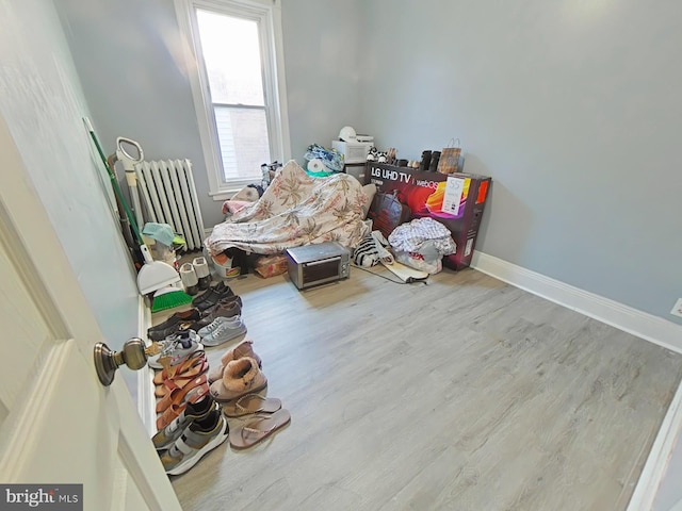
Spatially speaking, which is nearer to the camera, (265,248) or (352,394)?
(352,394)

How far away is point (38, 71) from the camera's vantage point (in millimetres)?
1086

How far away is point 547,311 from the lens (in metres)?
2.01

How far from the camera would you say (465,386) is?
56.4 inches

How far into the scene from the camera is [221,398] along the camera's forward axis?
1.32 meters

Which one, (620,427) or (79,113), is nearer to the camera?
(620,427)

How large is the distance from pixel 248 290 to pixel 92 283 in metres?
1.29

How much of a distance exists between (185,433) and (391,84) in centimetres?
343

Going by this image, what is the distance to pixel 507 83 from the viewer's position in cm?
213

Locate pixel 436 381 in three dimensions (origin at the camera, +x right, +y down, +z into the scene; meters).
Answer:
(0.50, 0.66, 1.46)

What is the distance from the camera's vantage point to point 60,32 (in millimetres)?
1864

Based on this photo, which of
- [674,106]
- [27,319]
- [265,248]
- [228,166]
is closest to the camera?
[27,319]

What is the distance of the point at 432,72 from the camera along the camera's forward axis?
8.59ft

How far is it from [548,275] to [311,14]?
3388 mm

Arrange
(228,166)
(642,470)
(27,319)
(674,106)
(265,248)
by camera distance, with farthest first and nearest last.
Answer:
(228,166) → (265,248) → (674,106) → (642,470) → (27,319)

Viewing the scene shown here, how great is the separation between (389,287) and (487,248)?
1.00m

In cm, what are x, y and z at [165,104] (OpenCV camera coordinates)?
(-162, -139, 259)

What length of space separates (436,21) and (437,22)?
0.7 inches

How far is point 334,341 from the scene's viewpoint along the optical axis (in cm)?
172

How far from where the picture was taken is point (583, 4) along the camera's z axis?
1.71m

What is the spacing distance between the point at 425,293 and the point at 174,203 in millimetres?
2437

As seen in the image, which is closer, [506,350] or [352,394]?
[352,394]

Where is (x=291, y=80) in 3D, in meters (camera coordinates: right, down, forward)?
(-0.55, -1.93, 3.10)
